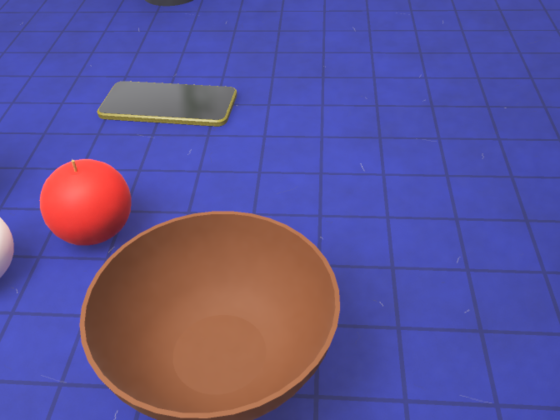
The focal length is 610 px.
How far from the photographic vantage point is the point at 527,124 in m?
0.624

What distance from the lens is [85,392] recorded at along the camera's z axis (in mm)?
411

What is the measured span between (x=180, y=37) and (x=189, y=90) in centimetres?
14.7

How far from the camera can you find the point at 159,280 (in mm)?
446

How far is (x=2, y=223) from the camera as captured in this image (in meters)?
0.469

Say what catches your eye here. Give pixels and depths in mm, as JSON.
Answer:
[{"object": "bowl", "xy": [210, 317], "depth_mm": 450}, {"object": "phone", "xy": [168, 103], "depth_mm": 658}]

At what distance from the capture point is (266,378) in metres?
0.408

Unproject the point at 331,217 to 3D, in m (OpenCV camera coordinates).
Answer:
(0.045, 0.007, 0.530)

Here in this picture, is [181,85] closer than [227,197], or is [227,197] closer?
[227,197]

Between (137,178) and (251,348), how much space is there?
22.9 cm

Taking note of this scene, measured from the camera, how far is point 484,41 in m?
0.756

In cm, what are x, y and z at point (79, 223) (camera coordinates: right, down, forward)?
(-15.7, 1.1, 47.2)

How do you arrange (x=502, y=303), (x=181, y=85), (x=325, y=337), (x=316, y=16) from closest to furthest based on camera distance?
1. (x=325, y=337)
2. (x=502, y=303)
3. (x=181, y=85)
4. (x=316, y=16)

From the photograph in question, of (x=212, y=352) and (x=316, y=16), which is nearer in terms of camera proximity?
(x=212, y=352)

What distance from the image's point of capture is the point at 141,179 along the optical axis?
57.7 cm

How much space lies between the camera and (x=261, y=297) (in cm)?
45.2

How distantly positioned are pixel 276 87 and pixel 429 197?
23.9cm

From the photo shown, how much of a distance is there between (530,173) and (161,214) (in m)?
0.342
